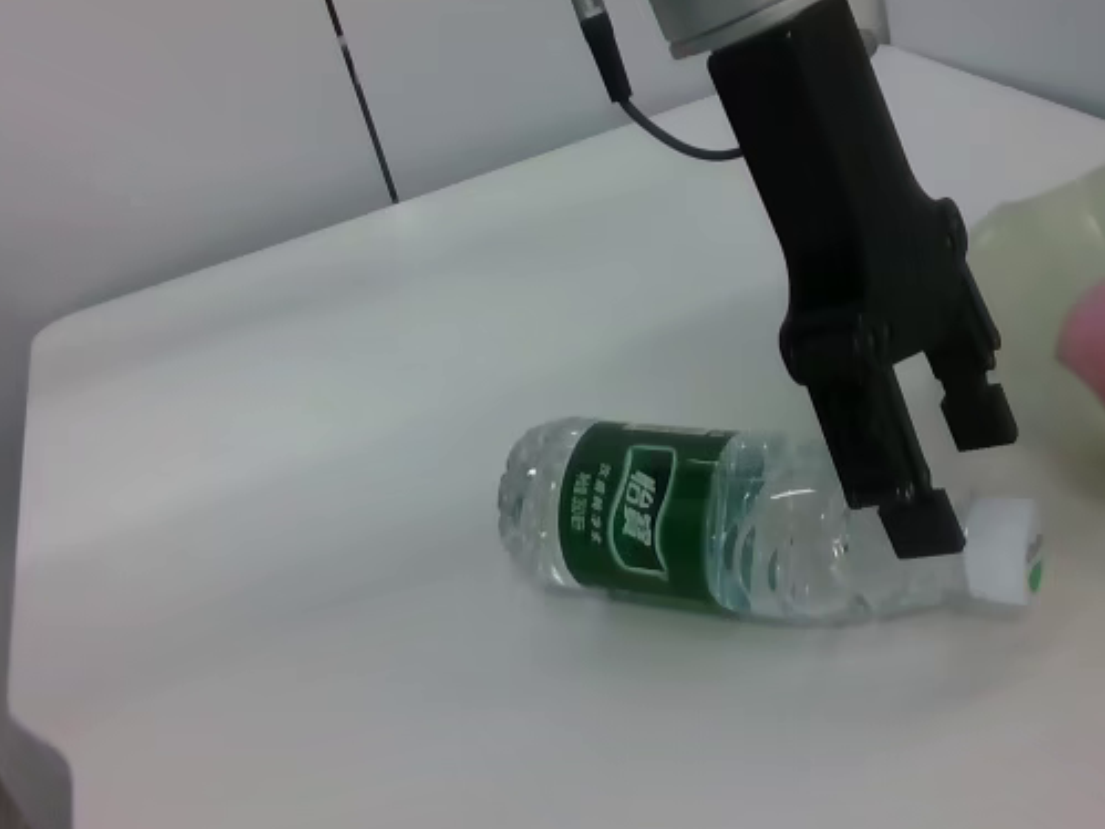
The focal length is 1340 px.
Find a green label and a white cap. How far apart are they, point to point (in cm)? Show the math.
Green label: pixel (636, 486), depth ≈ 43.6 cm
White cap: pixel (1002, 535), depth ≈ 39.8 cm
Difference across the image ≈ 10.7 cm
Depth difference = 43.6 - 39.8 = 3.8 cm
Total distance = √(difference across the image² + depth difference²) = √(10.7² + 3.8²) = 11.4 cm
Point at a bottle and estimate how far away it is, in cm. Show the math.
Location: (709, 519)
Opposite edges: (499, 488), (1040, 565)
Span in the image = √((1040 - 499)² + (565 - 488)²) = 546 px
Physical span ≈ 17.8 cm
Distance = focal length × physical span / span in the image = 1340 × 17.8 / 546 = 43.7 cm
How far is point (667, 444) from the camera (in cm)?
44.2
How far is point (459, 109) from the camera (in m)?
0.891
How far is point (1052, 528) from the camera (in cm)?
45.9
